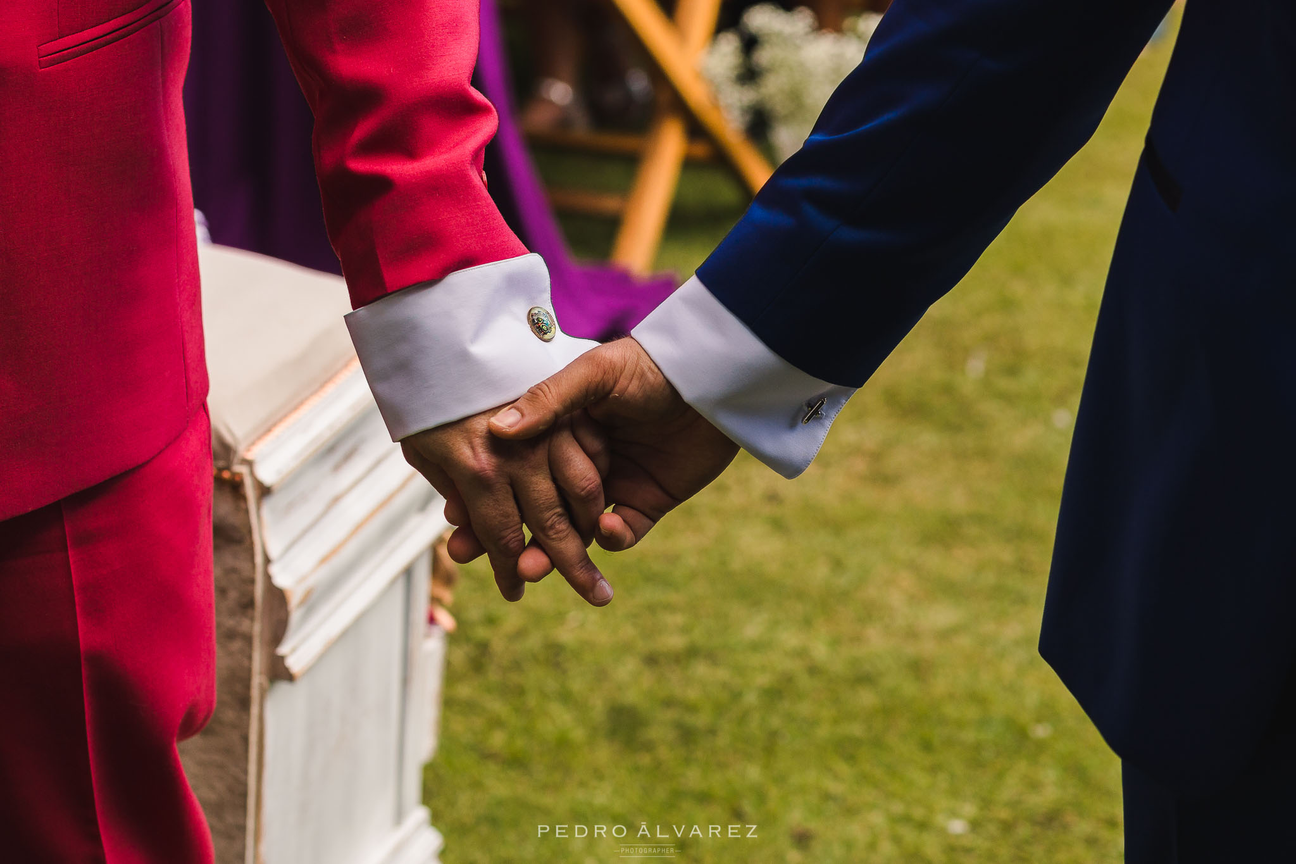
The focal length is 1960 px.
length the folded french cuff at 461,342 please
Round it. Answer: about 0.10 m
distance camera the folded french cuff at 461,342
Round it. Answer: about 1.03 m
